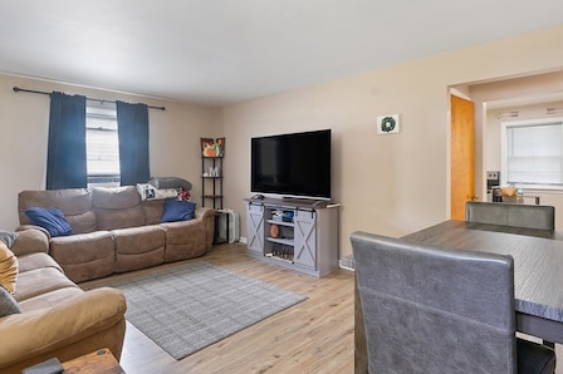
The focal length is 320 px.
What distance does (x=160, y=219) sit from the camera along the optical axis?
478 cm

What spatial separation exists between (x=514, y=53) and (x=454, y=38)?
1.69 ft

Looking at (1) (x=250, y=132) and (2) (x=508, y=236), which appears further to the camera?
(1) (x=250, y=132)

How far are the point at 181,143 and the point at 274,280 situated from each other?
9.84 ft

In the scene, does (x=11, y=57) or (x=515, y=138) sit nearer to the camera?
(x=11, y=57)

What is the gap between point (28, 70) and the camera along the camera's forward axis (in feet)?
12.0

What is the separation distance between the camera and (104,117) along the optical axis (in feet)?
15.2

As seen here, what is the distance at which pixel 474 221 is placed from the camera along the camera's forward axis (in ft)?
6.88

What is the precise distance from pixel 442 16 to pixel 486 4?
0.28 meters

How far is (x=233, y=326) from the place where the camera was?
2.60 metres

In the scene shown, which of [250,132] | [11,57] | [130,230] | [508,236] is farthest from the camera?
[250,132]

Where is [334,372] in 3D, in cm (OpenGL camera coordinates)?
(34, -115, -206)

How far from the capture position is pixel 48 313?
1.44 metres

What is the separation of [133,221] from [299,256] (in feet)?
7.90

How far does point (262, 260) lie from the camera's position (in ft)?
14.5

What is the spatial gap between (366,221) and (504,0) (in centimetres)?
244

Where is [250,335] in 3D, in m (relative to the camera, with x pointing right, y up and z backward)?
(-0.23, -1.13, -2.49)

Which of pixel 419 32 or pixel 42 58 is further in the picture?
pixel 42 58

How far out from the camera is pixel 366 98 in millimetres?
3706

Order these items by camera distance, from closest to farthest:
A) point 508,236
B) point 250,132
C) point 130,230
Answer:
point 508,236
point 130,230
point 250,132

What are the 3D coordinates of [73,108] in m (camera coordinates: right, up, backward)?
(-2.76, 1.05, -4.19)

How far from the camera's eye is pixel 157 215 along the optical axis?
4794 millimetres

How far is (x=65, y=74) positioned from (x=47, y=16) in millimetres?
1740
